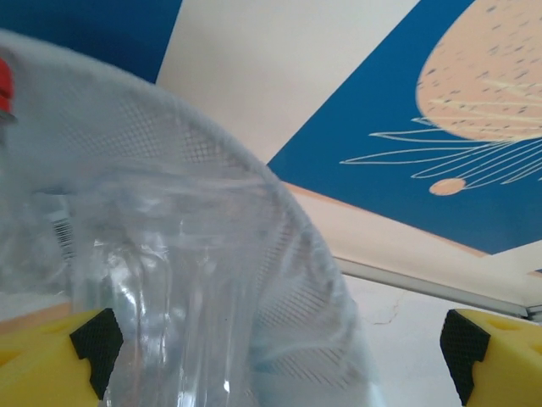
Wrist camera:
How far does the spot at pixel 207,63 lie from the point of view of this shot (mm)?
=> About 239 mm.
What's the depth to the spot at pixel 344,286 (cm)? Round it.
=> Somewhere near 14 cm.
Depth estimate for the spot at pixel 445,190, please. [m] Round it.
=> 0.37 m from the camera.
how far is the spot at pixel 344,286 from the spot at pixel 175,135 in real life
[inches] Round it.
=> That's roughly 4 in.
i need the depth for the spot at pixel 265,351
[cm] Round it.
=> Around 18 cm.
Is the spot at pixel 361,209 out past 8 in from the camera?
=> Yes.
